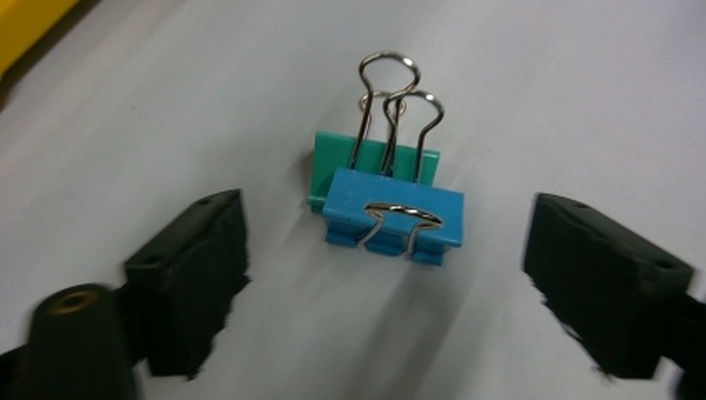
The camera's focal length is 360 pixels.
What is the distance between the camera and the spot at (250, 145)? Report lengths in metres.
~0.14 m

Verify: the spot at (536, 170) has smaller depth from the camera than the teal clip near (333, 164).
no

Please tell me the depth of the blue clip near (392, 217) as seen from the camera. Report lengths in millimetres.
~108 mm

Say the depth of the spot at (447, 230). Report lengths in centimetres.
~11 cm

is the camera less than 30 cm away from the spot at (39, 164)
yes

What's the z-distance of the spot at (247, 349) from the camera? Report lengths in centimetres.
~12 cm

